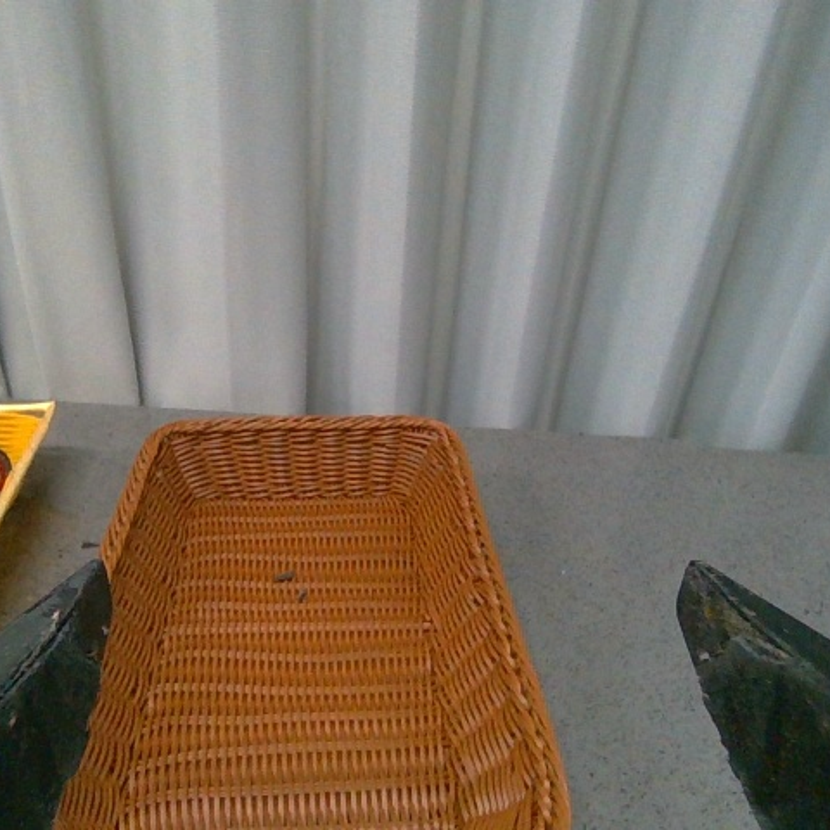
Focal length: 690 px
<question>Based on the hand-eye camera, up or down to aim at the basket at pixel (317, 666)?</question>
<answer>Down</answer>
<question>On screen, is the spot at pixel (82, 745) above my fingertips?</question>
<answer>No</answer>
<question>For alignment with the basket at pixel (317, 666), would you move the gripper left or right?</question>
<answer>Left</answer>
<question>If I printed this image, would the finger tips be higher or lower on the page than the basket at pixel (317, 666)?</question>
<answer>Higher</answer>
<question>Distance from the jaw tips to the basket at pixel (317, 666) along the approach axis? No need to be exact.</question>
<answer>21 cm</answer>
